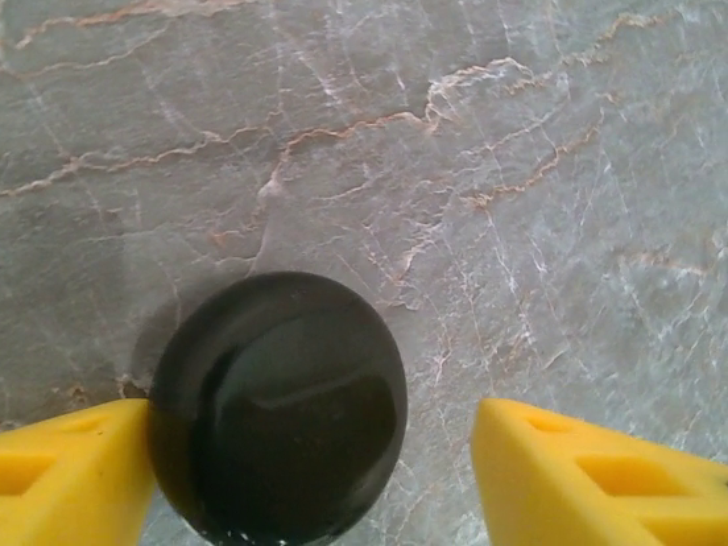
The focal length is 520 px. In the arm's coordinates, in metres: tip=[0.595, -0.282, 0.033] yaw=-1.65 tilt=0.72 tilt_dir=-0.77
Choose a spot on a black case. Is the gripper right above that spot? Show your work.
Black case: at (277, 408)
Where the gripper would land: (310, 422)
Offset right in the image ≈ -0.009 m
Offset up in the image ≈ 0.005 m
Image right, in the arm's axes = (cos(yaw), sin(yaw)) = (cos(-1.65), sin(-1.65)) = (-0.079, -0.997)
Image up, in the arm's axes = (-sin(yaw), cos(yaw)) = (0.997, -0.079)
Move = offset right × image right + offset up × image up = -0.009 × (-0.079, -0.997) + 0.005 × (0.997, -0.079) = (0.006, 0.009) m
Goal = tip + move = (0.595, -0.282) + (0.006, 0.009) = (0.601, -0.273) m
Length of the move = √(0.006² + 0.009²) = 0.011 m
Lined up (within 0.02 m)? 0.011 < 0.02, so yes
